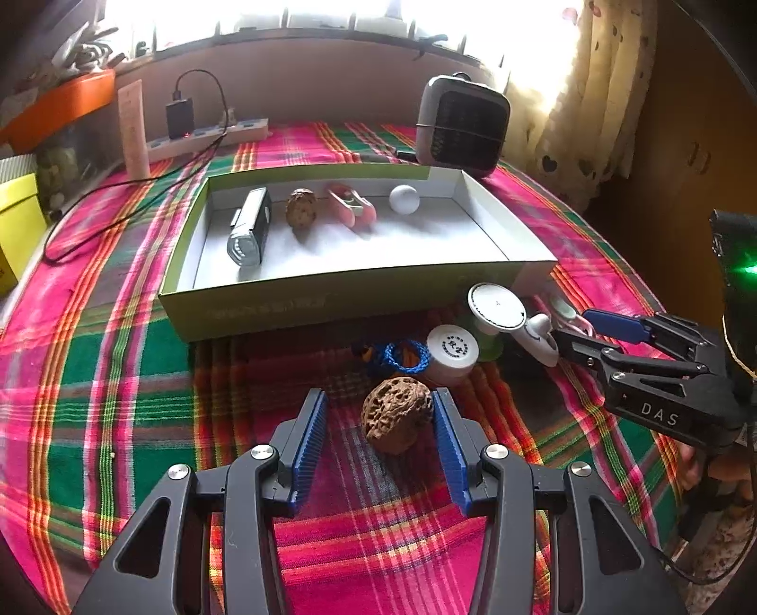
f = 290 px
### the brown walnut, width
0.025 meters

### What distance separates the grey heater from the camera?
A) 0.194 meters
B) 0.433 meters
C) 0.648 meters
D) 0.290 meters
D

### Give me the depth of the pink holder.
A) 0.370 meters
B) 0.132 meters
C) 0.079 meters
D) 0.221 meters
D

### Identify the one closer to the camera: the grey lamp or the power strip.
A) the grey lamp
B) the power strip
A

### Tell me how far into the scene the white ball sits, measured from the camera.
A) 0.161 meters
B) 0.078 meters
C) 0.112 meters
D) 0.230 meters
D

